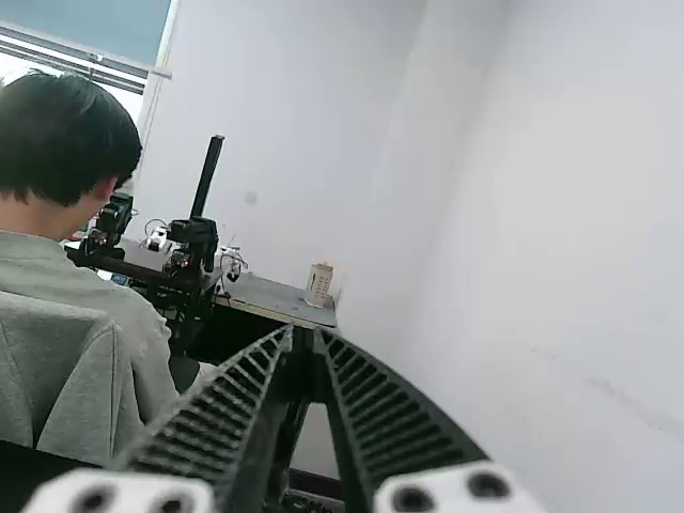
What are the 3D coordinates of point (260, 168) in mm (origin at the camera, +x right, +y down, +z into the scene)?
(-424, -453, 2721)

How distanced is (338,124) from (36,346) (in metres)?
2.23

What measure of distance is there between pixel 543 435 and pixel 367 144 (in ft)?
6.56

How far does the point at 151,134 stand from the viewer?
2769mm

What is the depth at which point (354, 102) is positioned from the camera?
2651 millimetres

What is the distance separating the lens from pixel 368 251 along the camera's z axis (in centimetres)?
254.9

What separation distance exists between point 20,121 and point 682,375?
104.7 cm

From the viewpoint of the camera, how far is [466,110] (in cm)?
174.8

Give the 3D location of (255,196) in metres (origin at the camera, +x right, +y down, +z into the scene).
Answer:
(-0.450, -0.298, 2.731)

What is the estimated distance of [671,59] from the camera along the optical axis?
82.3 centimetres

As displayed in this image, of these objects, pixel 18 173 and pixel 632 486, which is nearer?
pixel 632 486

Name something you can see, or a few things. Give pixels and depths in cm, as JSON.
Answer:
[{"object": "white wall", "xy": [534, 214], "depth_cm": 112.4}]

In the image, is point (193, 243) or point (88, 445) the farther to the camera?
point (193, 243)

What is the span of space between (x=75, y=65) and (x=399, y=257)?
2.29 metres

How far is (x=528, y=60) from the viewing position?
1381 millimetres

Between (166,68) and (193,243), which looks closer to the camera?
(193,243)

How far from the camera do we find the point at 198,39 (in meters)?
2.72

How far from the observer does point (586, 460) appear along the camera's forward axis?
30.03 inches
